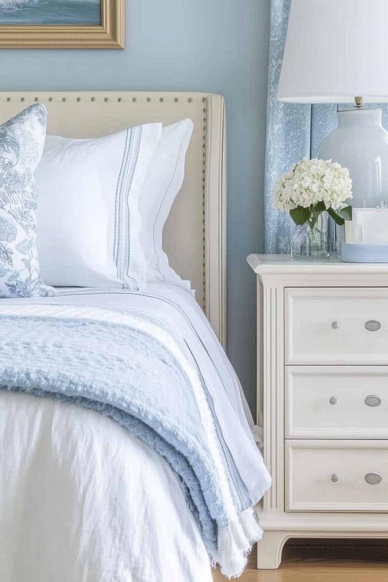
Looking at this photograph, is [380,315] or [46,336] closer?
[46,336]

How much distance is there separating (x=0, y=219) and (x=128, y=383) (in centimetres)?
91

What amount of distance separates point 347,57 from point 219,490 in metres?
1.35

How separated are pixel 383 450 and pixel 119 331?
98 cm

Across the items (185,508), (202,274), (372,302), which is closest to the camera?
(185,508)

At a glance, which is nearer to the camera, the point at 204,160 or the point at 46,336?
the point at 46,336

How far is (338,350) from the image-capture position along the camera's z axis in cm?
231

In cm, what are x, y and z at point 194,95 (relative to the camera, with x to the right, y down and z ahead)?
(0, -56, 271)

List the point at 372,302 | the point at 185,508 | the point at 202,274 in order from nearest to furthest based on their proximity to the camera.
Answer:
the point at 185,508
the point at 372,302
the point at 202,274

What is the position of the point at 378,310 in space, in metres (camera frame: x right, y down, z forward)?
(0.44, 0.05, 2.30)

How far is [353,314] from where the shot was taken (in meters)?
2.30

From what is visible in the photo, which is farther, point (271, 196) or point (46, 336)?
point (271, 196)

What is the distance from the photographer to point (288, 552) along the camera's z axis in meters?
2.48

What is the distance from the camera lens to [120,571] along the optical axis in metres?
1.23

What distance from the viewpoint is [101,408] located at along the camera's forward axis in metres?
1.26

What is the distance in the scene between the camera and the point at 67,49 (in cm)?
279

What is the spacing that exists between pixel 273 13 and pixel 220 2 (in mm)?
195

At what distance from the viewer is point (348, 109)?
8.41ft

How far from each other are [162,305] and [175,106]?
844 millimetres

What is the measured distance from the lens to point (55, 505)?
124 cm

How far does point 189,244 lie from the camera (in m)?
2.71

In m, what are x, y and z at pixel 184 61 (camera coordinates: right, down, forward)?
(-0.03, -0.68, 2.79)

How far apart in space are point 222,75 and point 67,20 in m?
0.48
